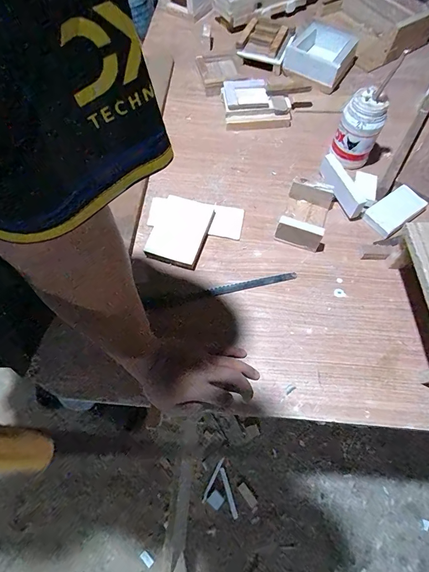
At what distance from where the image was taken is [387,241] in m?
0.579

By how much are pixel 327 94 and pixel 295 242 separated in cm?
39.9

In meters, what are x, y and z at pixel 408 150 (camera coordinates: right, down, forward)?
(0.375, -0.262, 0.615)

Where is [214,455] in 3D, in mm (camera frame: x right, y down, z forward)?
(4, 549, 1107)

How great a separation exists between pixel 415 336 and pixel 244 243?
32.1 cm

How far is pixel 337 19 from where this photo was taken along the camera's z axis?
2.798ft

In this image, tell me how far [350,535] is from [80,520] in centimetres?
81.2

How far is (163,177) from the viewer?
0.652 meters

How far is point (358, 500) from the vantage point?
1.032 meters

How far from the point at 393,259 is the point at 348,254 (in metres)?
0.075

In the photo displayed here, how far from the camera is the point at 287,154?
0.698m

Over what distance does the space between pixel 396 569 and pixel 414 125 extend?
119.0cm

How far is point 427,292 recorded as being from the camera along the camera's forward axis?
44.0 cm

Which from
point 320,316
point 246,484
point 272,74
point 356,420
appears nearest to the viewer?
point 356,420

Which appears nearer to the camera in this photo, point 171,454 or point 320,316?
point 320,316

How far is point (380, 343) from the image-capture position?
512mm

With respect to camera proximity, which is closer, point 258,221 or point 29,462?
point 29,462

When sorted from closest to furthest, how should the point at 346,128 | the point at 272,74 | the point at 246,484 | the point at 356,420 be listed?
1. the point at 356,420
2. the point at 346,128
3. the point at 272,74
4. the point at 246,484

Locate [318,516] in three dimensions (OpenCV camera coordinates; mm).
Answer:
(322, 706, 1026)

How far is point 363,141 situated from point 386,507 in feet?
3.503

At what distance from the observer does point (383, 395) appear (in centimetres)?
47.9

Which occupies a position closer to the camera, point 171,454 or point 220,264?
point 220,264

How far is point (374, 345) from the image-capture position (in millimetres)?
511
